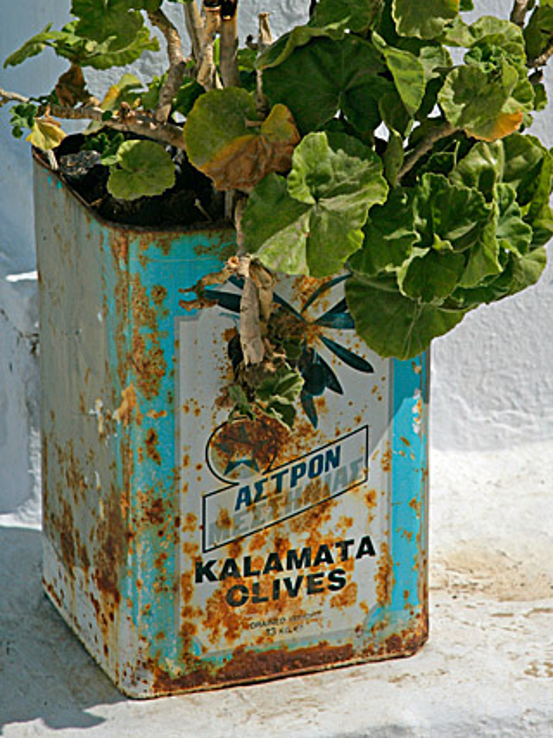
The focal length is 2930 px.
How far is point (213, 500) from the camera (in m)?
2.08
